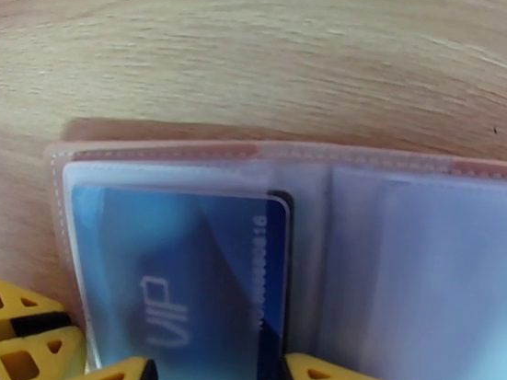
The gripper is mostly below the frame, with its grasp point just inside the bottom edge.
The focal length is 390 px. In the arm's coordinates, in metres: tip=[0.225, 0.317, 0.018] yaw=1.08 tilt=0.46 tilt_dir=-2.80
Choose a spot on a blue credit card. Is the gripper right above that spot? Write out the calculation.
Blue credit card: at (216, 287)
Spot straight below the gripper: (222, 368)
Gap right in the picture ~ -0.002 m
Gap up in the picture ~ 0.024 m
Picture right, in the arm's axes = (cos(yaw), sin(yaw)) = (cos(1.08), sin(1.08)) = (0.471, 0.882)
Picture up, in the arm's axes = (-sin(yaw), cos(yaw)) = (-0.882, 0.471)
Move = gap right * picture right + gap up * picture up = -0.002 * (0.471, 0.882) + 0.024 * (-0.882, 0.471) = (-0.022, 0.010) m
Target = tip + move = (0.225, 0.317) + (-0.022, 0.010) = (0.203, 0.327) m
Length of the move = sqrt((-0.022)**2 + 0.010**2) = 0.024 m
Lined up (within 0.02 m)? 0.024 >= 0.02, so no
